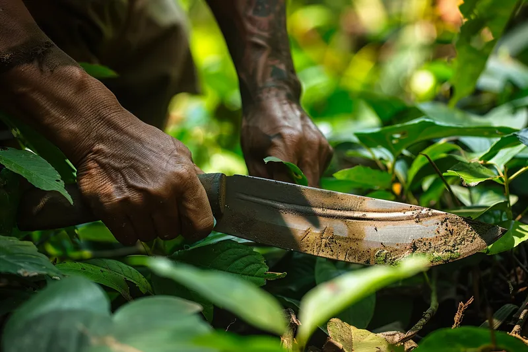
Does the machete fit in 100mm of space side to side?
yes

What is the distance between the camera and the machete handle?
about 679mm

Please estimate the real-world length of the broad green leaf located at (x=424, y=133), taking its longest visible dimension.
about 158mm

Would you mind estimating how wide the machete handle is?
about 35mm

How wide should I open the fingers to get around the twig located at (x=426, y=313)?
about 8mm

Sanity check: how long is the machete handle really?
about 184mm

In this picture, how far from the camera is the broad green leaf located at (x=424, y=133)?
about 777mm

